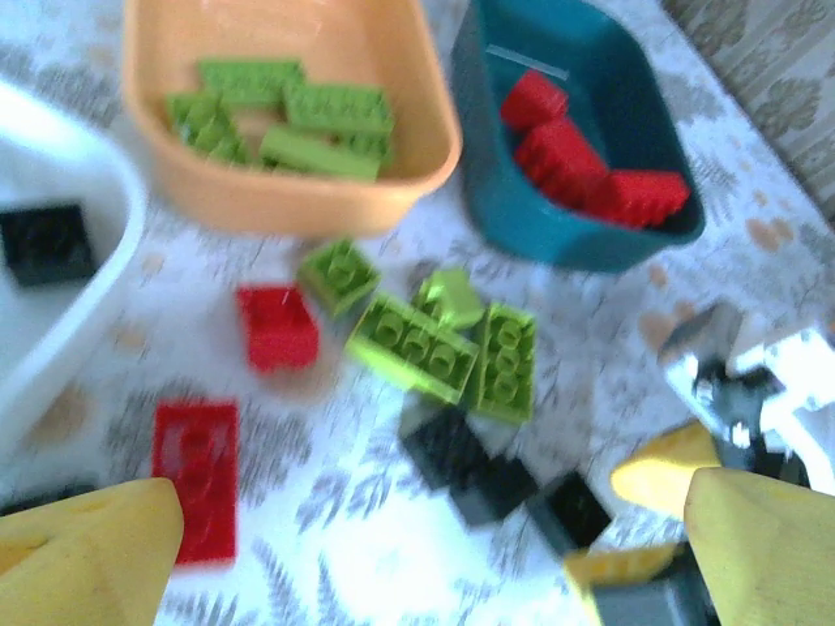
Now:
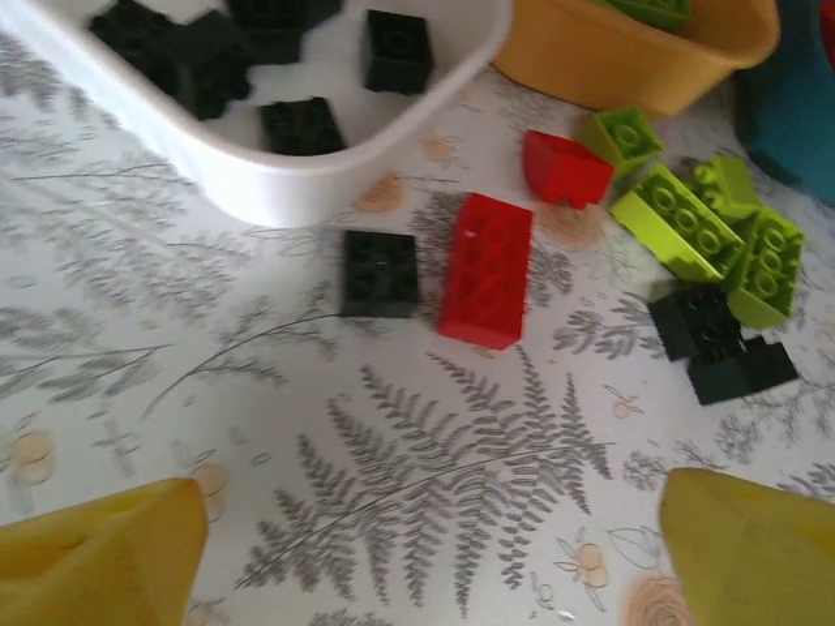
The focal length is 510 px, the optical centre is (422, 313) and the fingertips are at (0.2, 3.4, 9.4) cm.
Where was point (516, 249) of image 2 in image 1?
[220, 451]
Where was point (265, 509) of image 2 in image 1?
out of view
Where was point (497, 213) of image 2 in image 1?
[193, 416]
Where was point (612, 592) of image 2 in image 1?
out of view
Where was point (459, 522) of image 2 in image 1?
out of view
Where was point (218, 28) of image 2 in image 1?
out of view
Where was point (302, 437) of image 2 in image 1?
out of view
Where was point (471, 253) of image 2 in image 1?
[172, 469]
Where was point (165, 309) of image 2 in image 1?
out of view
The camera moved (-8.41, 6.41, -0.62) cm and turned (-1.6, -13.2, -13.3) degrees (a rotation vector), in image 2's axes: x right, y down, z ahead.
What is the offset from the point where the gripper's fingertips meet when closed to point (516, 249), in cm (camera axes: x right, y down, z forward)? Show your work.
Same point in image 1: (220, 451)
Lens distortion: small
Corrected for the turn = (220, 451) rotated by (1.6, 13.2, 13.3) degrees = (324, 394)
Shift in x = 324 − 516 = -192 px
Pixels from centre = 324 − 422 = -98 px
Depth = (focal length × move right − pixels from centre × move ahead) / shift = (510 × (-8.41) − (-98) × (-0.62)) / (-192) = (-4289.1 − 60.76) / (-192) = -4349.86 / (-192) = 22.7 cm
Right of the camera = (x − centre x) × depth / focal length = (516 − 422) × 22.7 / 510 = 4.2 cm
Down from the camera = (y − centre y) × depth / focal length = (249 − 313) × 22.7 / 510 = -2.8 cm
From the fingertips = (right, down, depth) − fingertips = (4.2, -2.8, 22.7) − (0.2, 3.4, 9.4) = (4.0, -6.2, 13.3) cm
Between the fingers? no
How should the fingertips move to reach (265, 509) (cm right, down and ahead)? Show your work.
Same point in image 1: out of view, so can't triangulate
Estimated depth ≈ 18.4 cm
Right of the camera = (x − centre x) × depth / focal length = (265 − 422) × 18.4 / 510 = -5.7 cm
Down from the camera = (y − centre y) × depth / focal length = (509 − 313) × 18.4 / 510 = 7.1 cm
From the fingertips = (right, down, depth) − fingertips = (-5.7, 7.1, 18.4) − (0.2, 3.4, 9.4) = (-5.9, 3.7, 9.0) cm
Between the fingers? no
